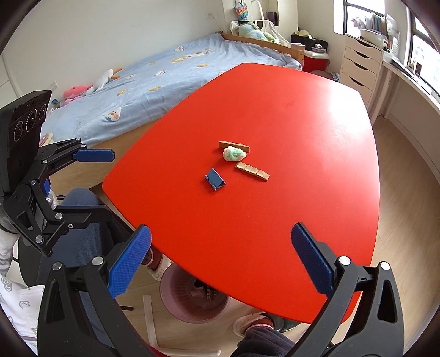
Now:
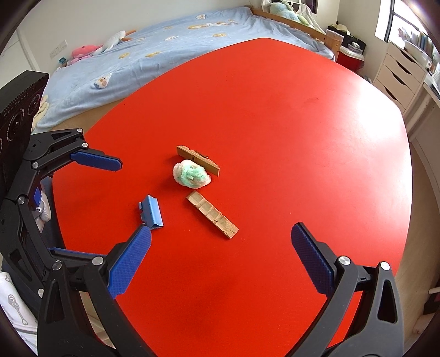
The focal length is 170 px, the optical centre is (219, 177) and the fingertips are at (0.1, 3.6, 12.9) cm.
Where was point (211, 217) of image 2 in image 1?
[253, 172]
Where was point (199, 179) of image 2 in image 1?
[240, 154]
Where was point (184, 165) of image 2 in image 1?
[230, 148]
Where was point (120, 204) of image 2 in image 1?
[189, 181]
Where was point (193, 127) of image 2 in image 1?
[222, 131]
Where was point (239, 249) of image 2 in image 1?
[273, 185]
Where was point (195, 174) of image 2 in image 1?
[237, 152]
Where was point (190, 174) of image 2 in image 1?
[234, 153]
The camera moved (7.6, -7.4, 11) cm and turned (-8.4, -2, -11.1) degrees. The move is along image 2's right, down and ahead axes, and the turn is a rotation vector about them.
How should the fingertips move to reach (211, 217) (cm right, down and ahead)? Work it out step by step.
Same point in image 1: (253, 172)
Lens distortion: small
Without the rotation = (253, 172) rotated by (8.4, 2, 11.1) degrees = (262, 154)
Disparity in y = 154 - 217 = -63 px
Pixels from centre = 154 - 177 = -23 px
Depth = (focal length * move down - pixels from centre * move ahead) / disparity = (170 * (-7.4) - (-23) * 11) / (-63) = (-1258 - (-253)) / (-63) = -1005 / (-63) = 16.0 cm
Right of the camera = (x - centre x) * depth / focal length = (211 - 219) * 16.0 / 170 = -0.8 cm
Down from the camera = (y - centre y) * depth / focal length = (217 - 177) * 16.0 / 170 = 3.8 cm
From the fingertips = (right, down, depth) - fingertips = (-0.8, 3.8, 16.0) - (0.1, 3.6, 12.9) = (-0.9, 0.2, 3.1) cm
Between the fingers? no
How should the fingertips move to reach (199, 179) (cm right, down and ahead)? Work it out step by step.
Same point in image 1: (240, 154)
Lens distortion: small
Without the rotation = (240, 154) rotated by (8.4, 2, 11.1) degrees = (253, 133)
Disparity in x = 253 - 199 = 54 px
Pixels from centre = 253 - 219 = 34 px
Depth = (focal length * move right - pixels from centre * move ahead) / disparity = (170 * 7.6 - 34 * 11) / 54 = (1292 - 374) / 54 = 918 / 54 = 17.0 cm
Right of the camera = (x - centre x) * depth / focal length = (199 - 219) * 17.0 / 170 = -2.0 cm
Down from the camera = (y - centre y) * depth / focal length = (179 - 177) * 17.0 / 170 = 0.2 cm
From the fingertips = (right, down, depth) - fingertips = (-2.0, 0.2, 17.0) - (0.1, 3.6, 12.9) = (-2.1, -3.4, 4.1) cm
Between the fingers? no
